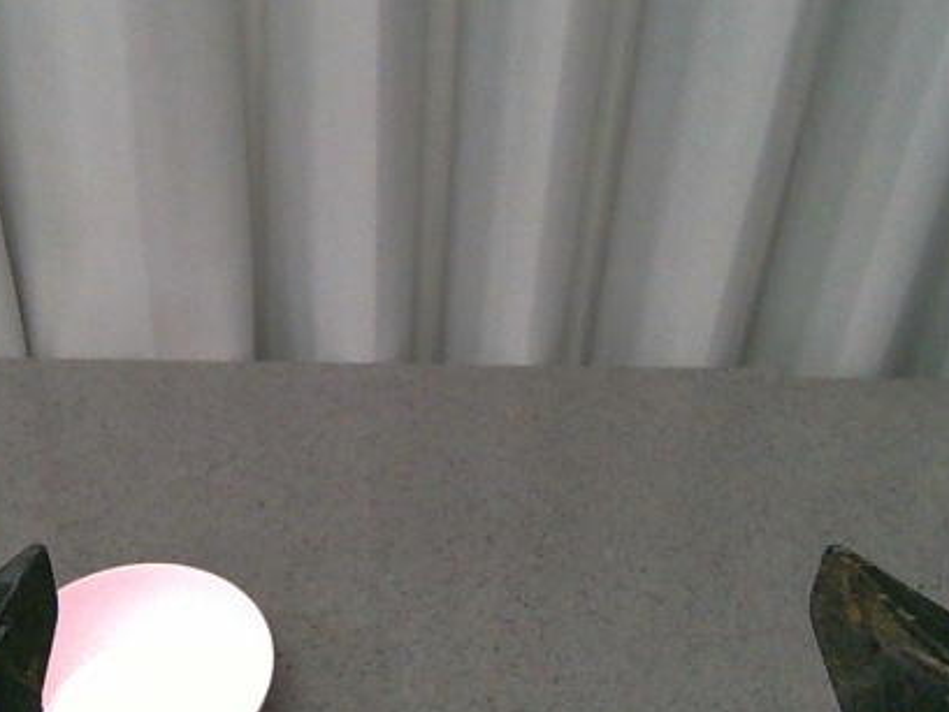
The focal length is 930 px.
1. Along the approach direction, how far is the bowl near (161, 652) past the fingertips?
9.6 in
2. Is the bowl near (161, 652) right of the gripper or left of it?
Left
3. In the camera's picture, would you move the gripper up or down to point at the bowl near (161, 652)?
Down
